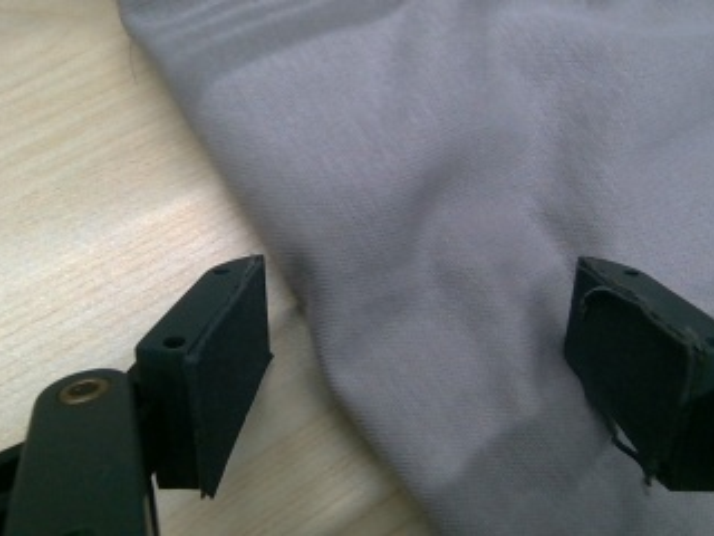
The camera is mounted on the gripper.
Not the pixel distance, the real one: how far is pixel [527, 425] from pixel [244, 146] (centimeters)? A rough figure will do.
8
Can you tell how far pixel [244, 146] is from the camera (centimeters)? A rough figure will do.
11
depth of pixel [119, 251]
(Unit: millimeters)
115
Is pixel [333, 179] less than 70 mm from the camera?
No
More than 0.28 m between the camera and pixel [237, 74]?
No
